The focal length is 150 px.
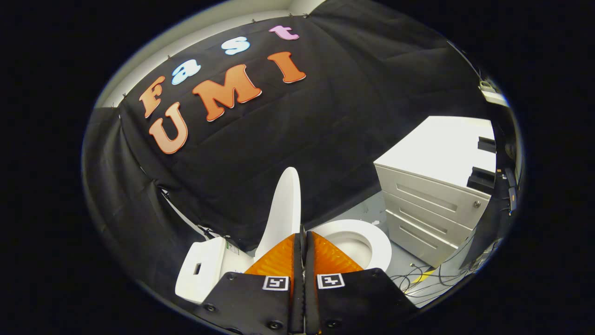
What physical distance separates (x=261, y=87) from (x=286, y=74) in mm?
222

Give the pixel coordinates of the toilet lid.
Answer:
[284,209]

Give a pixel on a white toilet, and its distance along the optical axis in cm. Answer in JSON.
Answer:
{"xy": [209, 265], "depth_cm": 35.1}

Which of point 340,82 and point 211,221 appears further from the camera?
point 211,221

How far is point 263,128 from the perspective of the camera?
1.014 meters

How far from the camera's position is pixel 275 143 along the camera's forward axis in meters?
1.082

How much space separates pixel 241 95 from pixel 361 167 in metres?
1.255

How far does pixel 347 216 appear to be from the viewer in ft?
4.824

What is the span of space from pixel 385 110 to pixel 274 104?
1.020 meters

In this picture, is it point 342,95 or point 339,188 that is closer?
point 342,95

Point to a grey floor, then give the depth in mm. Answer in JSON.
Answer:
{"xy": [367, 209], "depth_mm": 1422}

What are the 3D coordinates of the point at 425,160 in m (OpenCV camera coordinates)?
(0.409, -0.037, 0.368)

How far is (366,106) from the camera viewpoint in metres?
1.127

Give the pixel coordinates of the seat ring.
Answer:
(379, 246)

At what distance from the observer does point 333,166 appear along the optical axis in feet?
4.190

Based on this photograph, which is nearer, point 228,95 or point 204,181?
point 228,95

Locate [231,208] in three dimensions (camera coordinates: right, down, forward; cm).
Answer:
(-63.9, 40.5, 122.2)

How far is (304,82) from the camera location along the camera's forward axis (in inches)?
37.40

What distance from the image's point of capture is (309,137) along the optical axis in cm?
113.2

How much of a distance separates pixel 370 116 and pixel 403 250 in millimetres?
1307

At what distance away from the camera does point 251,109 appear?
3.059ft

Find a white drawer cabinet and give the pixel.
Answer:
(432, 204)
